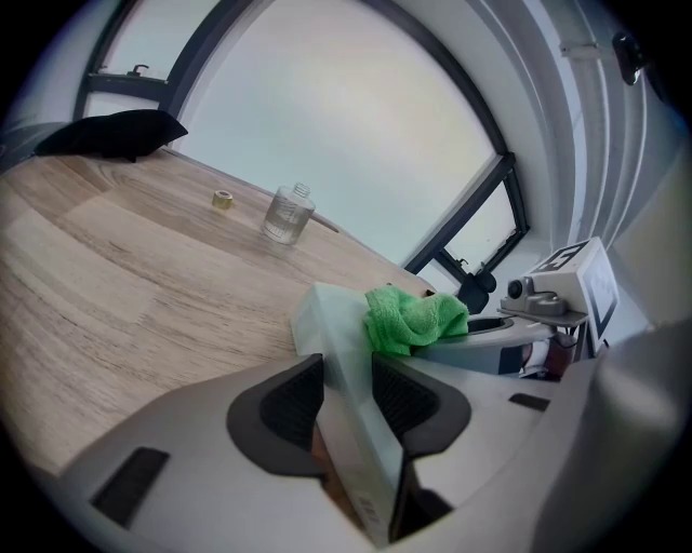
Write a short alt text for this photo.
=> Fisheye view of a gripper at a wooden table by a window, with a clear bottle, a green cloth and a pale box.
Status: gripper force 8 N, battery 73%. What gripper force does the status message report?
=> 8 N
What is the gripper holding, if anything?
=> It is holding a long, pale green box between its jaws.
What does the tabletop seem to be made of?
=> Wood, or a wood-look surface
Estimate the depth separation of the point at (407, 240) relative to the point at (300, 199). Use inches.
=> 30.8 in
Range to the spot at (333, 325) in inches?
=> 4.8 in
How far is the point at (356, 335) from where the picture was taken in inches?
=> 4.9 in
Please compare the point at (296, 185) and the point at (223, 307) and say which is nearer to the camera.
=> The point at (223, 307)
